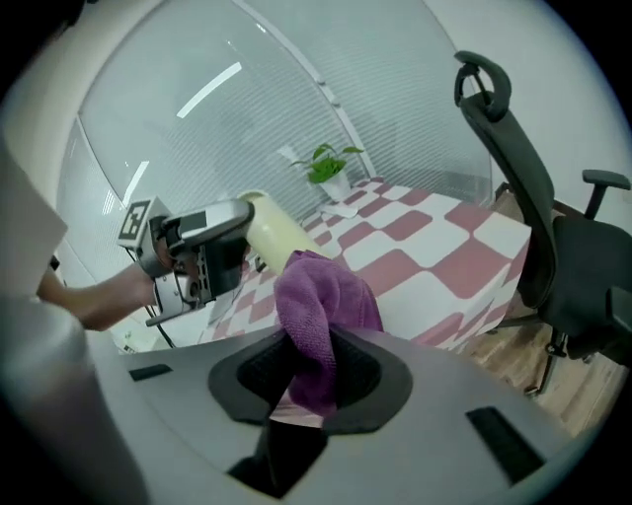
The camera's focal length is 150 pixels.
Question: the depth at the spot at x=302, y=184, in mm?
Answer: The camera is 617 mm from the spot at x=302, y=184.

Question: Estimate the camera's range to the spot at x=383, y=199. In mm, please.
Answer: Somewhere near 362 mm.

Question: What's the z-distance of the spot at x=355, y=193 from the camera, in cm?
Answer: The depth is 51.4 cm.

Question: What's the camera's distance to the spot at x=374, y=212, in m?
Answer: 0.343 m, roughly.

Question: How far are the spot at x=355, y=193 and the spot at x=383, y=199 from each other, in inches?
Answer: Best guess: 6.8 in.

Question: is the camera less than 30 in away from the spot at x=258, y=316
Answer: yes

